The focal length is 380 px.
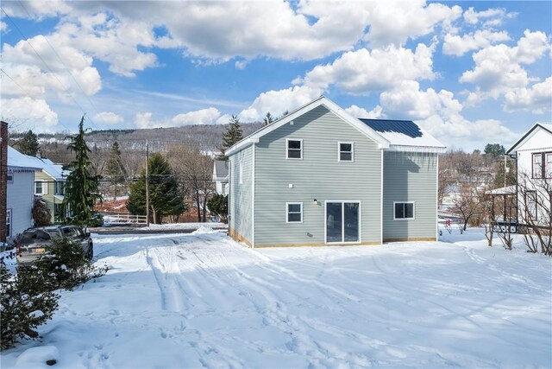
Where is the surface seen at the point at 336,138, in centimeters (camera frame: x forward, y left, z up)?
(1792, -284, 214)

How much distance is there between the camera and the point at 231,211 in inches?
886

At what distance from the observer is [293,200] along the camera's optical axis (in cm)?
1727

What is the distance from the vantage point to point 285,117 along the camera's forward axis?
17.1 metres

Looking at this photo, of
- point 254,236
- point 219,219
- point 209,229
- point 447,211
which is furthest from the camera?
point 447,211

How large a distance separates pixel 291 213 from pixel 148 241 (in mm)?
8971

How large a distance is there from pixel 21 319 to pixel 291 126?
537 inches

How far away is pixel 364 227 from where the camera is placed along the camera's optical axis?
18.2m

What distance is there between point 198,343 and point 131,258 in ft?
33.2

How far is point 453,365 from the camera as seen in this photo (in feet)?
17.1

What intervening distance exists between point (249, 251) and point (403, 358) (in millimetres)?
11120

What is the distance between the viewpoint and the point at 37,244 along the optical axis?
40.5 feet

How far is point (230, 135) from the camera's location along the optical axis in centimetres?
5903

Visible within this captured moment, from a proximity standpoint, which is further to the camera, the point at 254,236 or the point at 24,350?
the point at 254,236

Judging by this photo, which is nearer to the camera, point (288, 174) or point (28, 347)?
point (28, 347)

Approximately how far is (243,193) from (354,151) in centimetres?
571

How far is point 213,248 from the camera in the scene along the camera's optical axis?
17484 millimetres

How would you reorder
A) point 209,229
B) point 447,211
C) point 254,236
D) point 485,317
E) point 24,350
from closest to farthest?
point 24,350 → point 485,317 → point 254,236 → point 209,229 → point 447,211

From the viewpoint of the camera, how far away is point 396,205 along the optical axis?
63.5 feet

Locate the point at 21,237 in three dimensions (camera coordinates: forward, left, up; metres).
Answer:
(12.63, 8.40, -1.73)

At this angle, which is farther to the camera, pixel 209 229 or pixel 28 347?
pixel 209 229

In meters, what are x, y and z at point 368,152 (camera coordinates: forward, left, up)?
(18.27, -4.42, 1.52)

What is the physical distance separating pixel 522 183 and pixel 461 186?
528 inches
